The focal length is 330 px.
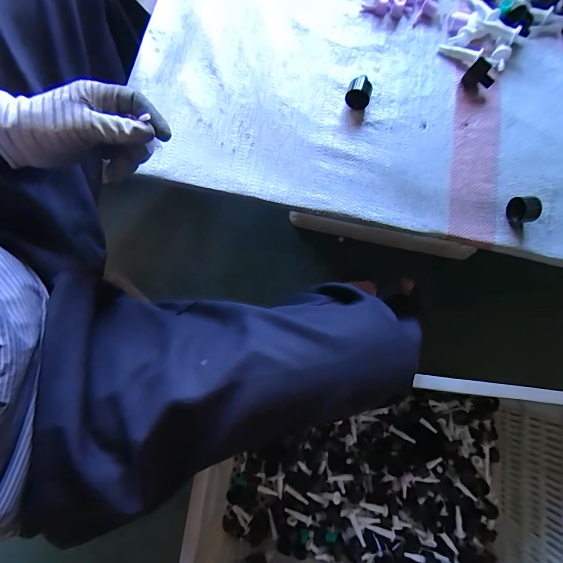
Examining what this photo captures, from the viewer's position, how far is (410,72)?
439 mm

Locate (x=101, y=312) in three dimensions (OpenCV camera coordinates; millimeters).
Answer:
(-213, 37, 386)

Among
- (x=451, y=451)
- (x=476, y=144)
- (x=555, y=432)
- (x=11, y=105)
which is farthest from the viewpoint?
(x=451, y=451)

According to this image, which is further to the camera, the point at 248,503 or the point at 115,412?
the point at 248,503

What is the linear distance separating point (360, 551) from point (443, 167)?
737 mm

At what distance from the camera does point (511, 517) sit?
657 mm

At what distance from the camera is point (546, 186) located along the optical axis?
1.331 feet

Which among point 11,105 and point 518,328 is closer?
point 11,105

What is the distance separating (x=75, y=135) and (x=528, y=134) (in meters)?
0.522

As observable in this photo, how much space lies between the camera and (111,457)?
1.046 feet

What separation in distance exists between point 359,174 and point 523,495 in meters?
0.705

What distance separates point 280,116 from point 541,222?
0.349 metres

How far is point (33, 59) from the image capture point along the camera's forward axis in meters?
0.376

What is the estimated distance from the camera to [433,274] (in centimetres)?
80.2

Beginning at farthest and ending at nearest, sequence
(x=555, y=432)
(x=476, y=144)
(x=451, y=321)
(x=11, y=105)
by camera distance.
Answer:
(x=451, y=321) → (x=555, y=432) → (x=476, y=144) → (x=11, y=105)

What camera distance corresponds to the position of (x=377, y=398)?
1.015ft

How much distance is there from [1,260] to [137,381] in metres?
0.166

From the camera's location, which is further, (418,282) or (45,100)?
(418,282)

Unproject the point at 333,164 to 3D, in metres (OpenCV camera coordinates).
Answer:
(0.066, -0.147, 0.414)

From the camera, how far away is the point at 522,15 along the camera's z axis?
0.422m

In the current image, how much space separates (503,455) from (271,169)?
0.768 meters

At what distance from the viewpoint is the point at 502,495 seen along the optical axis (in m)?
0.689

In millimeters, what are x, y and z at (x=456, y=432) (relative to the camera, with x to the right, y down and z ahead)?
(384, 332, 717)
